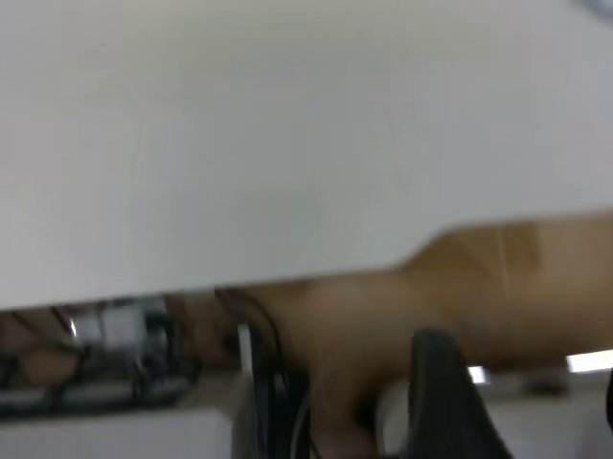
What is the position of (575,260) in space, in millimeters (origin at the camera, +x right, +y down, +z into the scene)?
(491, 45, 1109)

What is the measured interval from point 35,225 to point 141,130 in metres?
0.102

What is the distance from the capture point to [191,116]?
43.7cm

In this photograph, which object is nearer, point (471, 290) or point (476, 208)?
point (476, 208)

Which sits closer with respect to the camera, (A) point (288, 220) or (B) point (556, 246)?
(A) point (288, 220)

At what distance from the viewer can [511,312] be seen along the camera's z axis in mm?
1083

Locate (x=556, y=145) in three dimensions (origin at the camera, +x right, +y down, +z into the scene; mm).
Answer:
(182, -68, 444)

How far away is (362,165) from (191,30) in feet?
0.534

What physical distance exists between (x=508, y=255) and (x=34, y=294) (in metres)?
0.880

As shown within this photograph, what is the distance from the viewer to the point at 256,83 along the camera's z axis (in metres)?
0.440

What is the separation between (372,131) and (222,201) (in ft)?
0.405

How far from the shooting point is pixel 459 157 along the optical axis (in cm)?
44.1

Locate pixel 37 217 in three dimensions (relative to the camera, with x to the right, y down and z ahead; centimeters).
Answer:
(-20.0, -1.4, 43.0)

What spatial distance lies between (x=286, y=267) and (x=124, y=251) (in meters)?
0.119

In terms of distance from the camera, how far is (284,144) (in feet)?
1.438

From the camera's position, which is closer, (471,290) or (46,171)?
(46,171)

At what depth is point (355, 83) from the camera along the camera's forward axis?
1.450 ft

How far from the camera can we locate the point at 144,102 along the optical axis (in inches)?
17.19

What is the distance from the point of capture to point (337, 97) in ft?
1.447

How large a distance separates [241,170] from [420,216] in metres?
0.138

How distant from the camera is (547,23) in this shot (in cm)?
44.8
